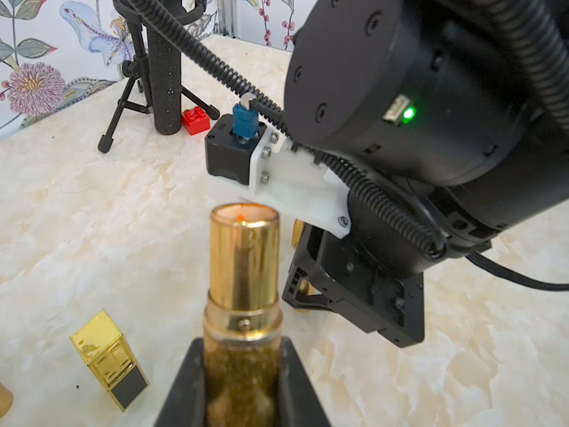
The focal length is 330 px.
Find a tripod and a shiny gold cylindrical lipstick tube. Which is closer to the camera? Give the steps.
Tripod: at (134, 67), depth ~ 44.6 cm
Shiny gold cylindrical lipstick tube: at (242, 310), depth ~ 7.5 cm
Compare the depths: 7.5 < 44.6
Closer: shiny gold cylindrical lipstick tube
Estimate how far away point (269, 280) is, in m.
0.076
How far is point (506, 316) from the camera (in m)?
0.270
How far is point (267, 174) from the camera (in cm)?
18.4
